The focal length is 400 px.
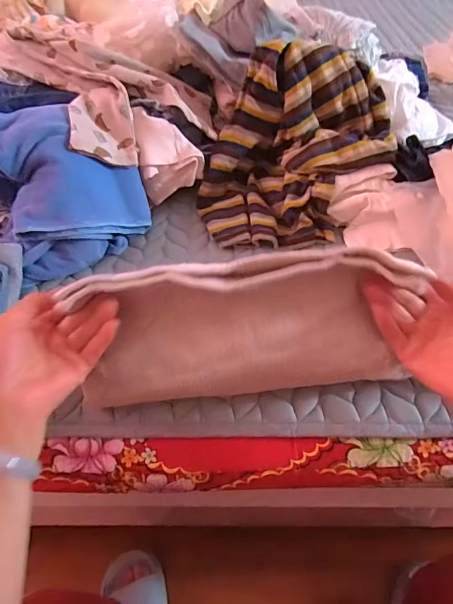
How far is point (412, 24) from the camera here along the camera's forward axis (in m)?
1.154

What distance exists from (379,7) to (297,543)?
5.088 ft

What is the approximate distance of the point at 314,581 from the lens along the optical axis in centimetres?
76.3

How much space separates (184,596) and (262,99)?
2.773 feet

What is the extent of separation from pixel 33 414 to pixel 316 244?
1.329 ft

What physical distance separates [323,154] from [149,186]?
0.252m

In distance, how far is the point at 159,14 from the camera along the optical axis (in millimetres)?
545

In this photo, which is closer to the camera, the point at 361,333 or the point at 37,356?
the point at 37,356

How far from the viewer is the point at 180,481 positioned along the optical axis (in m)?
0.421

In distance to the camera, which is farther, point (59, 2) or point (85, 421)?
point (59, 2)

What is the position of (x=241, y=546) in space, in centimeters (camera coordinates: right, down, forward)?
(3.0, 47.6, 78.5)

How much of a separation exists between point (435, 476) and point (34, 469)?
37.6 cm

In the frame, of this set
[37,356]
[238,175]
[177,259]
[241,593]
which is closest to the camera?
[37,356]

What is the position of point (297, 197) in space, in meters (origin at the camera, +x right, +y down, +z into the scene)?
(0.098, -0.143, 0.552)

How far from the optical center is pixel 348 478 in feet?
1.346

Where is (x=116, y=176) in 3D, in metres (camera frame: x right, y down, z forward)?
(-0.145, -0.165, 0.528)

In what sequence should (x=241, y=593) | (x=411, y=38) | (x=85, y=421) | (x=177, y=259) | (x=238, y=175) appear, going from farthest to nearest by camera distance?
(x=411, y=38), (x=241, y=593), (x=238, y=175), (x=177, y=259), (x=85, y=421)

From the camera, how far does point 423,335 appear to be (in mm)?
361

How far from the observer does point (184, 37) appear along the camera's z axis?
1.790 feet

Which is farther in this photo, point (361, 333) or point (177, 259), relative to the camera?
point (177, 259)

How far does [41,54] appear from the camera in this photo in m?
0.577

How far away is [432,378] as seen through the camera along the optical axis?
349 mm

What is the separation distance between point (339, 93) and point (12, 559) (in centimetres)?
62.4
